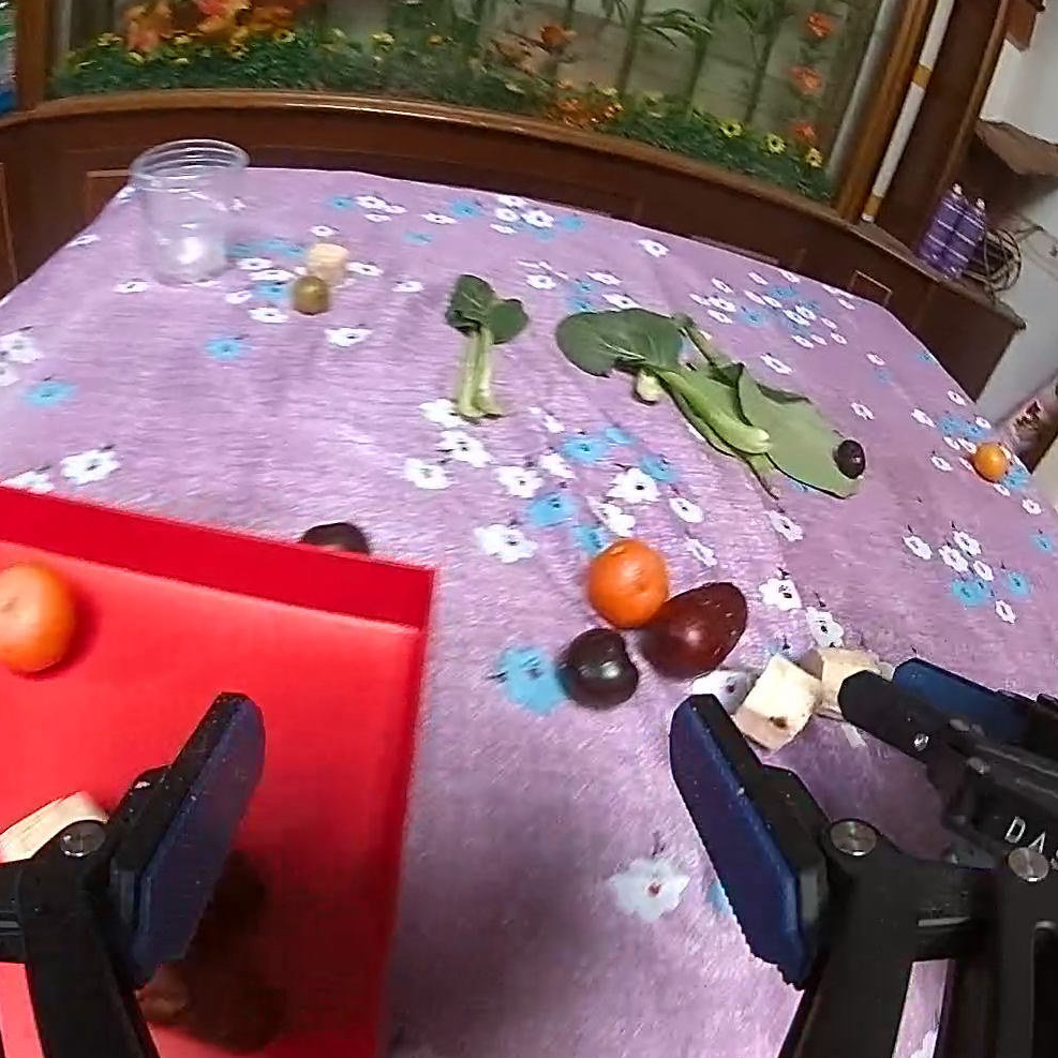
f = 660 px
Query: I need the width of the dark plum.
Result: The width of the dark plum is 2.6 cm.
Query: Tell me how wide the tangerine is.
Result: In reality, the tangerine is 3.4 cm wide.
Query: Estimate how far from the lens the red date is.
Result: The red date appears at a camera distance of 23.0 cm.
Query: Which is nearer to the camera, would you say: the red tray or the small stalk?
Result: Measured from the camera, the closer of the red tray and the small stalk is the red tray.
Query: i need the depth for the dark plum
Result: Looking through the camera, the dark plum is about 22.1 cm away.
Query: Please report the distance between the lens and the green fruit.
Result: Looking through the camera, the green fruit is about 37.9 cm away.
